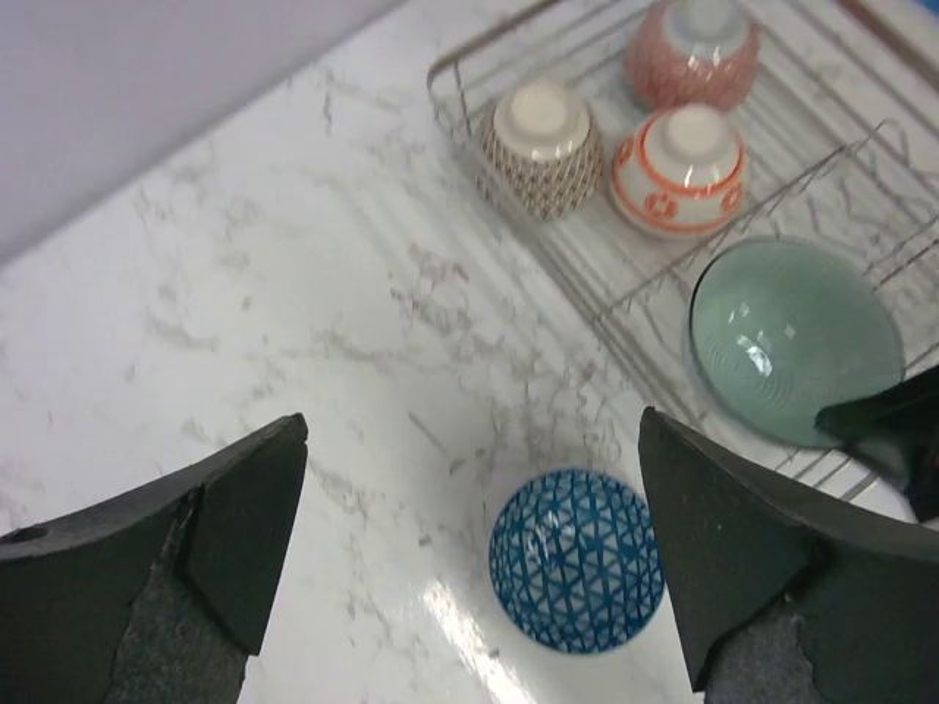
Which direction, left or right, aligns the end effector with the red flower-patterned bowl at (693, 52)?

Right, as far as I can tell.

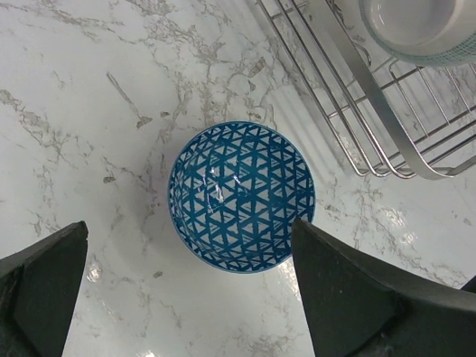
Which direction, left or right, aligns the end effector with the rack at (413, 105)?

Right, as far as I can tell.

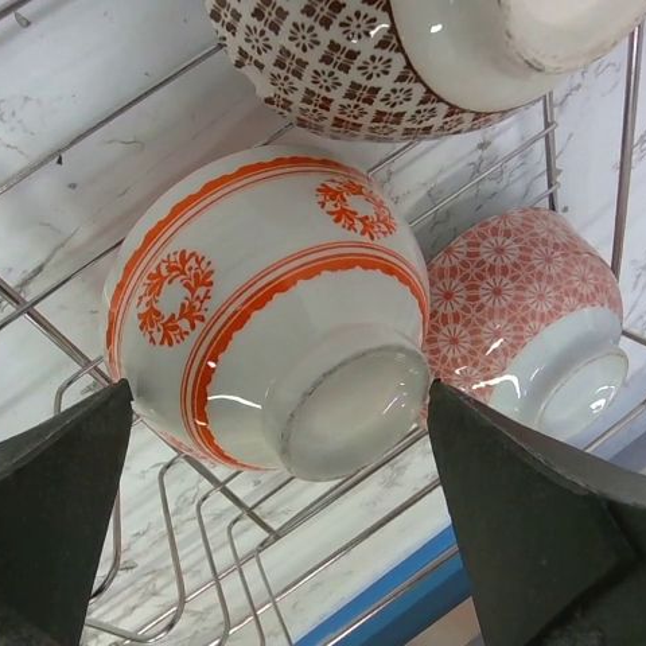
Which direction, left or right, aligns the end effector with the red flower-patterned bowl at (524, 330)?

Right, as far as I can tell.

